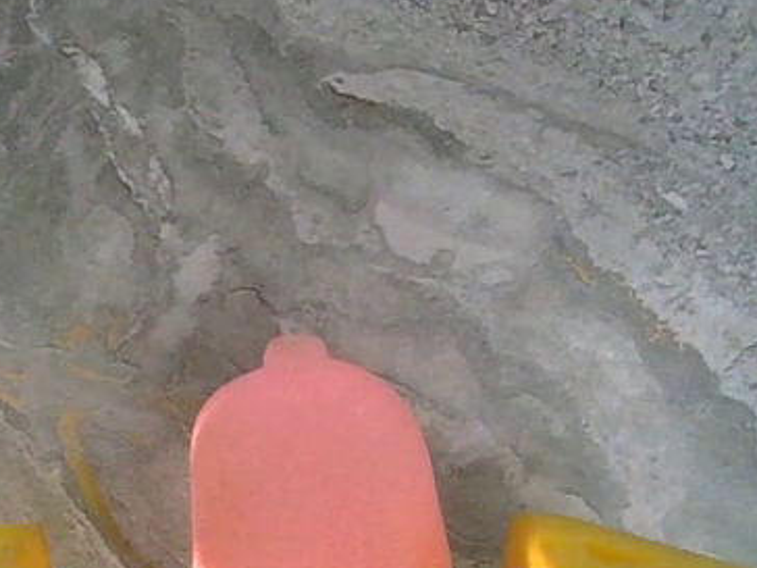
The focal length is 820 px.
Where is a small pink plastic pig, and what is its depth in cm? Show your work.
Position in the image: (315, 500)
Edge pixels: (191, 535), (448, 550)
Apparent size = √((448 - 191)² + (550 - 535)²) = 257 px
Real size ≈ 2.9 cm
Depth = focal length × real size / apparent size = 820 × 2.9 / 257 = 9.3 cm
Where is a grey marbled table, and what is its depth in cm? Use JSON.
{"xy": [475, 63], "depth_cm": 11.7}
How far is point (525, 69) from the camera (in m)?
0.12
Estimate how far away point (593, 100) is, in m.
0.12
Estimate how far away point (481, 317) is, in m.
0.11
